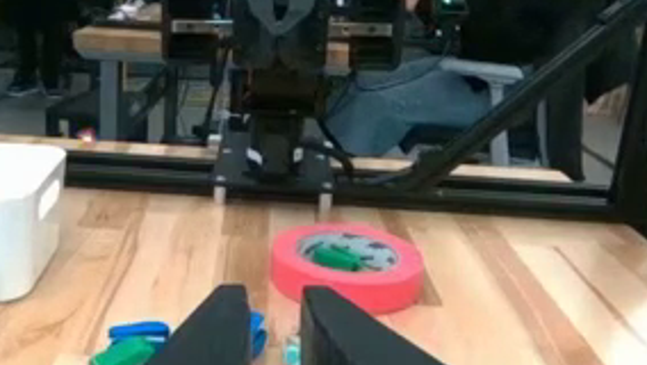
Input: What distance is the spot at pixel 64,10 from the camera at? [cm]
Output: approximately 395.7 cm
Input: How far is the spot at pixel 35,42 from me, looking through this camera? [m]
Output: approximately 4.113 m
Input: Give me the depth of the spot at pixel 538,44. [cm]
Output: approximately 226.5 cm
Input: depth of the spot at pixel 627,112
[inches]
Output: approximately 31.8 in
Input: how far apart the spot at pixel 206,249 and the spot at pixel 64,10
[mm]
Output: approximately 3733 mm
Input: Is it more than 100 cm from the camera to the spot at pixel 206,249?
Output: nope
